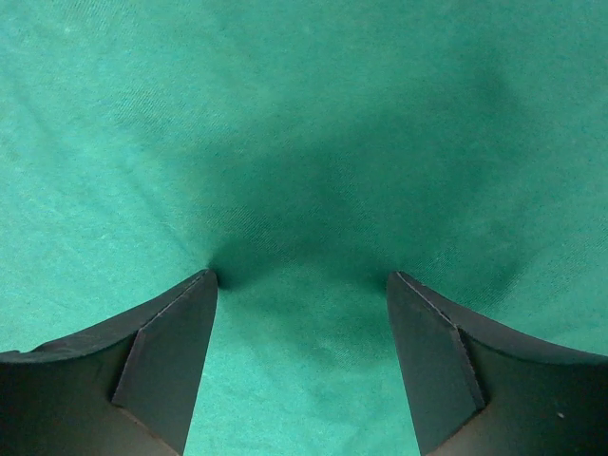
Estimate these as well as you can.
camera range to point (400, 379) = 17 centimeters
d(point (439, 341), point (254, 398)) = 12 centimeters
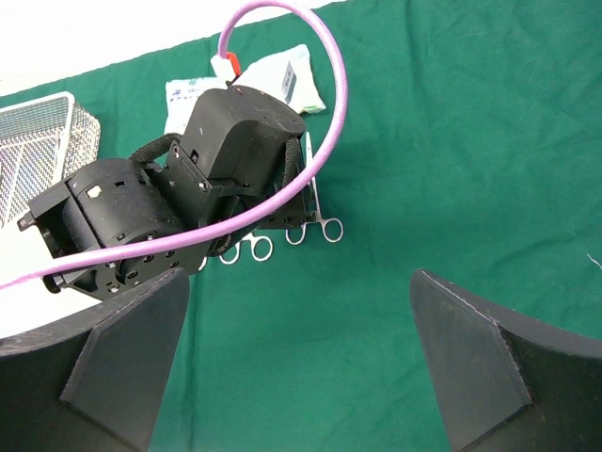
camera range to point (483, 128) = 43 centimeters
d(point (483, 128), point (148, 217)) = 39 centimeters
